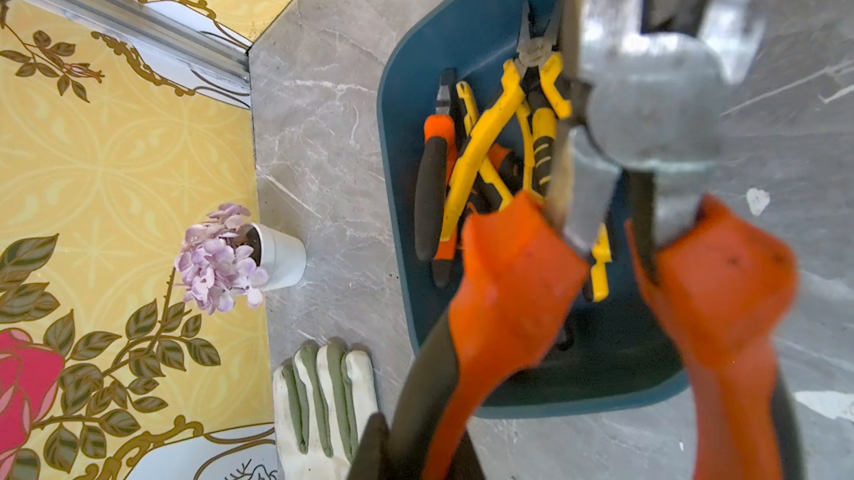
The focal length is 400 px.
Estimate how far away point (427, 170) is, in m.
0.256
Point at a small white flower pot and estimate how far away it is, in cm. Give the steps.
Position in the image: (281, 250)
Endpoints: (275, 229), (286, 287)
Apparent size = √((286 - 275)² + (287 - 229)²) = 59 px
Real size ≈ 5.8 cm
Distance = focal length × real size / apparent size = 400 × 5.8 / 59 = 39.3 cm
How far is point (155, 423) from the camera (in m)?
0.421
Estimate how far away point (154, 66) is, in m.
0.551
